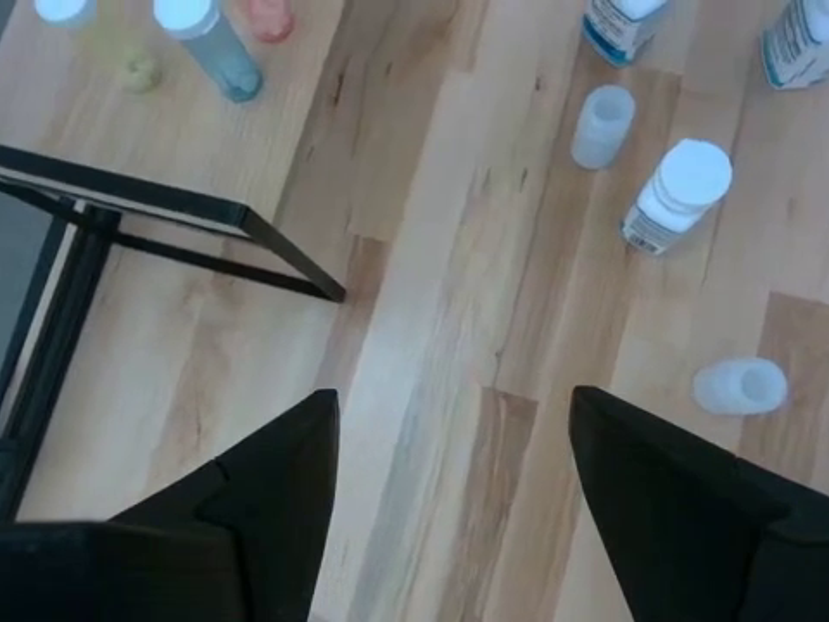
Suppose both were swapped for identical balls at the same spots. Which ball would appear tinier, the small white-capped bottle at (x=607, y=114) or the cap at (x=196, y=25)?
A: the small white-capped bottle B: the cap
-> A
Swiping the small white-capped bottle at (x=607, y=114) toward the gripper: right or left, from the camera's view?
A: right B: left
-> B
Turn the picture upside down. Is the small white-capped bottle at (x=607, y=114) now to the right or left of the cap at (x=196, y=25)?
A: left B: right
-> A
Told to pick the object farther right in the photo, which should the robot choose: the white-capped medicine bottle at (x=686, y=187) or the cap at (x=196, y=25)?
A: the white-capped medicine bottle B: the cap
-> A
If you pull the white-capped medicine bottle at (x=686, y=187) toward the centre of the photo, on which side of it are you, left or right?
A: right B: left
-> B
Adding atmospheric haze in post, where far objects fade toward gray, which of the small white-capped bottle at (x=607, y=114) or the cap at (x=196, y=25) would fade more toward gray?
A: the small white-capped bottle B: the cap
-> A
